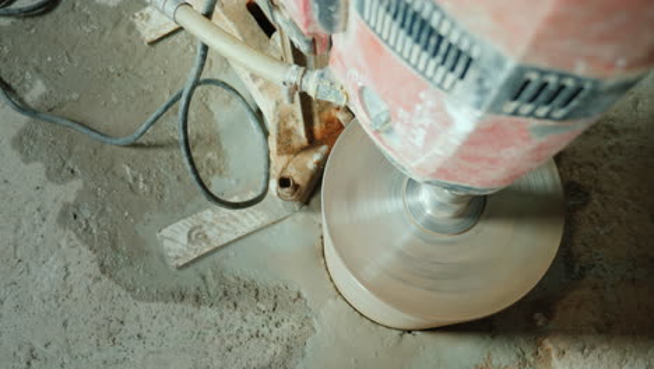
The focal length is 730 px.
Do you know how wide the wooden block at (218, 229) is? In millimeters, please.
~44 mm
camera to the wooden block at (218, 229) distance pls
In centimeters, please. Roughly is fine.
~81 cm
